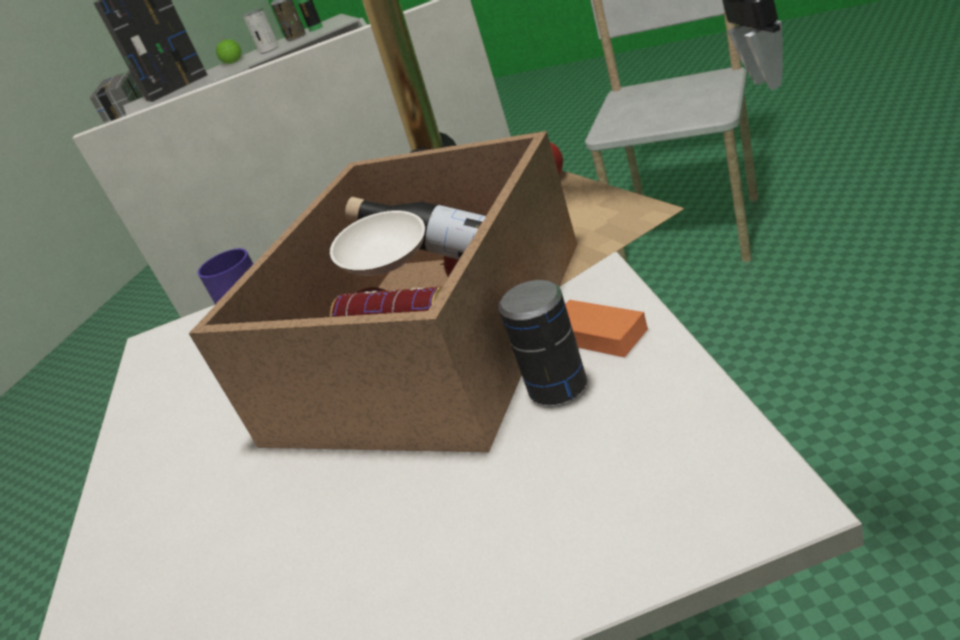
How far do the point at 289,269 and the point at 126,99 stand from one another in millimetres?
1921

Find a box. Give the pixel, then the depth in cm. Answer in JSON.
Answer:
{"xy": [606, 327], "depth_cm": 90.0}

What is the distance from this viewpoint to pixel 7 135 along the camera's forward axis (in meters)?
3.341

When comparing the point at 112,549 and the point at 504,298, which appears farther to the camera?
the point at 112,549

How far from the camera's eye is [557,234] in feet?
3.446

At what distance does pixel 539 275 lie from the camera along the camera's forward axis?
3.228 ft

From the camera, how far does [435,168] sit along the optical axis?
3.628 ft

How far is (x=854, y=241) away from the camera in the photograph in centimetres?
238.7

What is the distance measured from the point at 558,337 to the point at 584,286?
235 millimetres

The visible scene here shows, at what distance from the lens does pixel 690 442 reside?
757mm

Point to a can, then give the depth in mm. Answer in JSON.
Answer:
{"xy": [543, 342], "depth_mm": 807}

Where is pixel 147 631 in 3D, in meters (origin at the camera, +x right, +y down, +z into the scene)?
(-0.314, 0.294, 0.767)

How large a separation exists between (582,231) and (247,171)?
72.3 cm

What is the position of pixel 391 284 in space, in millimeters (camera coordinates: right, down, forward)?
(-129, -52, 1185)

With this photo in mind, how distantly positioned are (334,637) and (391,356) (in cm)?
25.7

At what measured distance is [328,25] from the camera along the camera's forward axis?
8.506 ft

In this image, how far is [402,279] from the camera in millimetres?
1187

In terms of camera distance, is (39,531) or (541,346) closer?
(541,346)

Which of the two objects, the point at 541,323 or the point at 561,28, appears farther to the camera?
the point at 561,28
